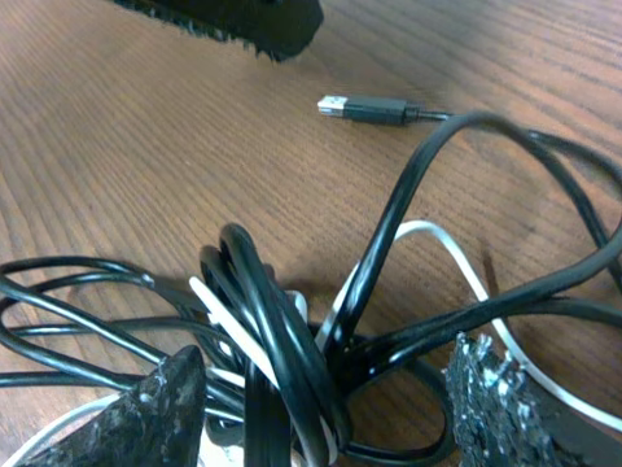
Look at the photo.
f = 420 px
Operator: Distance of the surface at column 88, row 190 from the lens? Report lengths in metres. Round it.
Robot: It's roughly 0.22 m from the lens.
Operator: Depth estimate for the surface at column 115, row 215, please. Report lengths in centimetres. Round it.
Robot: I'd estimate 20 cm.
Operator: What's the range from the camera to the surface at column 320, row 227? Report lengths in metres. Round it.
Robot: It's 0.18 m away.
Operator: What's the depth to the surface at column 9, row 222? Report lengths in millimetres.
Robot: Roughly 216 mm from the viewpoint.
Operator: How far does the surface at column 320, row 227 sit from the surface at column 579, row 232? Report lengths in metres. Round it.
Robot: About 0.10 m apart.
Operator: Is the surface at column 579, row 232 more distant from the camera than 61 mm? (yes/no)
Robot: yes
